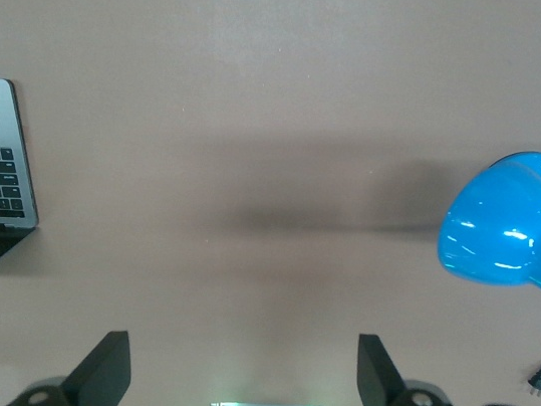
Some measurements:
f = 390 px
Input: To point the jaws dead-on at the blue desk lamp near (511, 226), how much should they move horizontally and vertically in the gripper's own frame? (in inches) Reply in plain English.
Output: The sideways and vertical offset from the gripper's axis to the blue desk lamp near (511, 226) is 7.8 inches right and 0.9 inches up.
Input: What's the distance to the blue desk lamp near (511, 226) from the camera position? (in inches) Reply in plain English.
Output: By my estimate, the blue desk lamp near (511, 226) is 11.9 inches from the camera.
